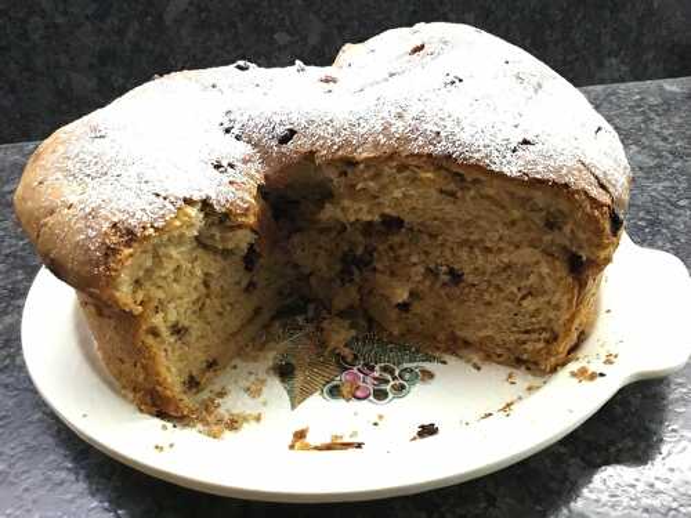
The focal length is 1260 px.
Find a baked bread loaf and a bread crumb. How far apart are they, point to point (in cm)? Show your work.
Baked bread loaf: pixel (335, 206), depth: about 51.7 cm
Bread crumb: pixel (322, 446), depth: about 47.2 cm
Gap in the image plane: about 9.2 cm
Depth gap = 51.7 - 47.2 = 4.5 cm
Straight-line distance = sqrt(gap in the image plane^2 + depth gap^2) = sqrt(9.2^2 + 4.5^2) = 10.2 cm
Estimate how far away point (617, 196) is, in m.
0.479
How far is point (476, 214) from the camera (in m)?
0.496
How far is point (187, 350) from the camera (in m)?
0.503
